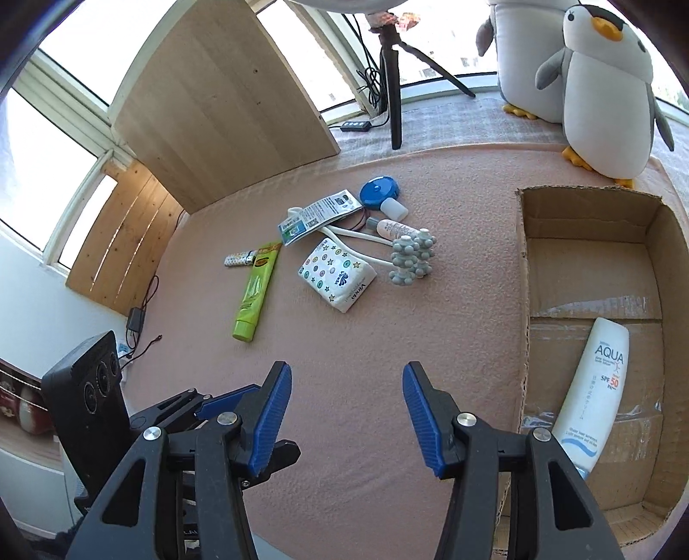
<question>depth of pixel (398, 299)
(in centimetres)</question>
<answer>Around 25.5 centimetres.</answer>
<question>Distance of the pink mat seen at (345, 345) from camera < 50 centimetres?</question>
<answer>yes</answer>
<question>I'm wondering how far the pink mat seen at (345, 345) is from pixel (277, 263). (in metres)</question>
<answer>It comes to 0.173 metres.</answer>
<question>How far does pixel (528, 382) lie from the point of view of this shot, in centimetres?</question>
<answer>Roughly 16.5 centimetres from the viewpoint.</answer>
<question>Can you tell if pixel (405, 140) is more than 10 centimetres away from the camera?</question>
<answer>yes</answer>
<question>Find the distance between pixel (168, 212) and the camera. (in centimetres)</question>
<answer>It's roughly 70.6 centimetres from the lens.</answer>
